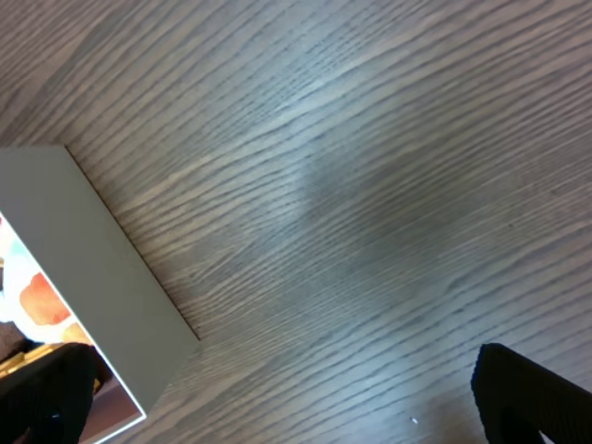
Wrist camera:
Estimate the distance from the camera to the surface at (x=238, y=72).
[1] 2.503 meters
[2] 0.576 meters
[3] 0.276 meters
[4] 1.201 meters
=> 3
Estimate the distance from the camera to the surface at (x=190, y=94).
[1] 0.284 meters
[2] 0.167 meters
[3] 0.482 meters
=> 1
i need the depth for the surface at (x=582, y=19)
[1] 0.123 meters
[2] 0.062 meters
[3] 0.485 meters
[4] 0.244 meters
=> 4
